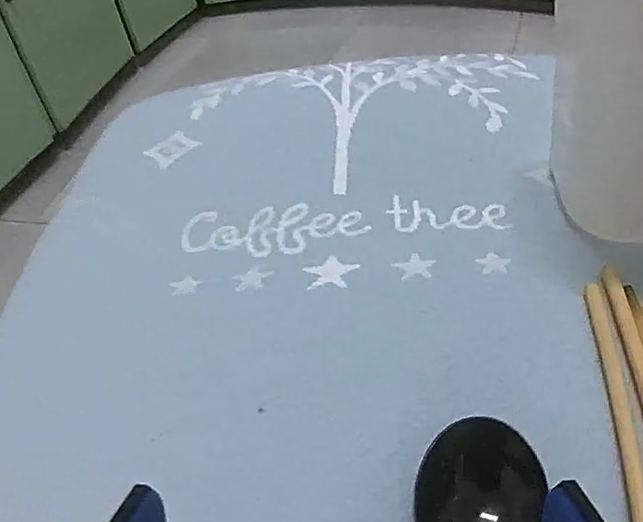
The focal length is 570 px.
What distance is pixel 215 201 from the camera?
24.8 centimetres

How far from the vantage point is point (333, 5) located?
1.84 m

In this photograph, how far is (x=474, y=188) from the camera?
0.22 meters

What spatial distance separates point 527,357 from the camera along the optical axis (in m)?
0.17

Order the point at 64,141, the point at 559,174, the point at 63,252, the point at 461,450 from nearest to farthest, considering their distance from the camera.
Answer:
the point at 461,450, the point at 559,174, the point at 63,252, the point at 64,141

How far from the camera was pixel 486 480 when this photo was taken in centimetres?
12.1

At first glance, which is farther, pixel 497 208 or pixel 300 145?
pixel 300 145

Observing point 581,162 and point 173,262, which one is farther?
point 173,262

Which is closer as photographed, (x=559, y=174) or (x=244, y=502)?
(x=244, y=502)

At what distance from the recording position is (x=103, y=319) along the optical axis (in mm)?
210

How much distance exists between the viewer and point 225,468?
15.6 cm

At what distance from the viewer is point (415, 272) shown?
7.77 inches

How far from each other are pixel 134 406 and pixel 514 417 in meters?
0.12

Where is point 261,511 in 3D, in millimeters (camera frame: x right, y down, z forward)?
(-17, 69, 145)

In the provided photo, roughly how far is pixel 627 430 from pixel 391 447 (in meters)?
0.07

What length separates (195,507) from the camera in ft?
0.49

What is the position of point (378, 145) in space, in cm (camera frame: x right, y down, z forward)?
(2.5, -5.4, 25.5)

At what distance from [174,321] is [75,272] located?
0.07m

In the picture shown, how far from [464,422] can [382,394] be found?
3.3 centimetres

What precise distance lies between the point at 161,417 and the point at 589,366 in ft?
0.45

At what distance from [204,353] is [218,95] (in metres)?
0.18

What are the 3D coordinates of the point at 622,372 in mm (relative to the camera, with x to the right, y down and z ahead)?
(93, 33, 155)

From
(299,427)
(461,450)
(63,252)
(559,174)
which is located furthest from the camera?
(63,252)
